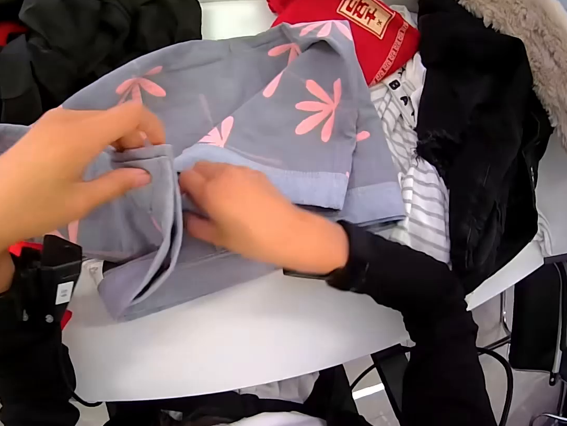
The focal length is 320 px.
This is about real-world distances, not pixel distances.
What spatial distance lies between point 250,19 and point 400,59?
211 mm

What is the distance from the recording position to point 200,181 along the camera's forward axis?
25.7 cm

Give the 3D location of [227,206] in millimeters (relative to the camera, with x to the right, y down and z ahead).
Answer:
(-43, -5, 244)

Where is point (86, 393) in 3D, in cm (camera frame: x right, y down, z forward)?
(-18.5, 19.0, 24.4)

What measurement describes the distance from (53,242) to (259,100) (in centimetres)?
25.7

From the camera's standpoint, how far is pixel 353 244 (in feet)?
0.853

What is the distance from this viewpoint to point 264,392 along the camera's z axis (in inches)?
13.59

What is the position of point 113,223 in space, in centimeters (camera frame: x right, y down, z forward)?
(-14.4, 1.0, 24.7)

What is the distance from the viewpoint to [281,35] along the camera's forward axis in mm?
375

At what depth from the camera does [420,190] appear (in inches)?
14.37

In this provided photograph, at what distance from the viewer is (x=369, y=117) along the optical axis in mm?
354

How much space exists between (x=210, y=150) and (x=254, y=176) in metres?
0.070

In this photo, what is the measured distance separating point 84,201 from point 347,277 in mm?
206

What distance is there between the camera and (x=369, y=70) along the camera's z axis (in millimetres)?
384

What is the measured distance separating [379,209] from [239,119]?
0.179 meters

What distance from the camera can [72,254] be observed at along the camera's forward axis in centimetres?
17.6

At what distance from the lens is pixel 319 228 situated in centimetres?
25.9
